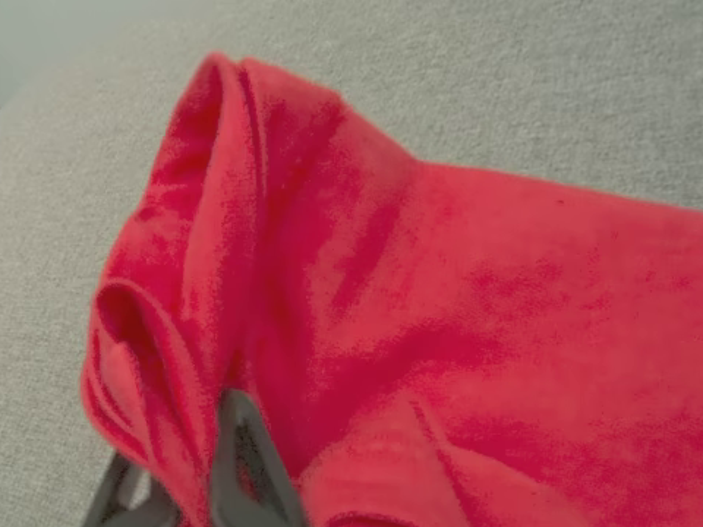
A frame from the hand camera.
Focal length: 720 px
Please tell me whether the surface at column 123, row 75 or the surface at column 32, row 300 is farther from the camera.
the surface at column 123, row 75

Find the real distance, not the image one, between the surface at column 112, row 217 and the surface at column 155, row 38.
18.1cm

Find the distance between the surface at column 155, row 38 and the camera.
46.8cm

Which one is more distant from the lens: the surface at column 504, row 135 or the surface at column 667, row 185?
the surface at column 504, row 135

